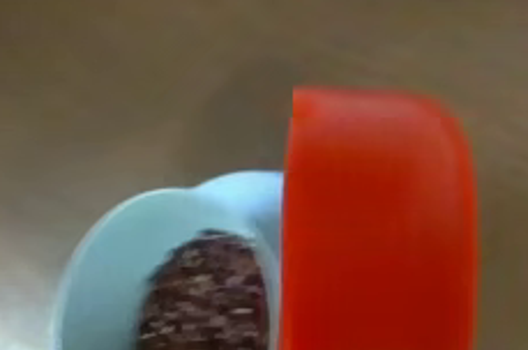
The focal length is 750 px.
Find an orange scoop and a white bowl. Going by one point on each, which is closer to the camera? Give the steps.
Orange scoop: at (376, 171), depth ~ 10.0 cm
White bowl: at (167, 215), depth ~ 34.1 cm
Compare the depths: 10.0 < 34.1
Answer: orange scoop
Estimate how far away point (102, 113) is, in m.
0.470
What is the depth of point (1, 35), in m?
0.534
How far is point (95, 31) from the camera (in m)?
0.485
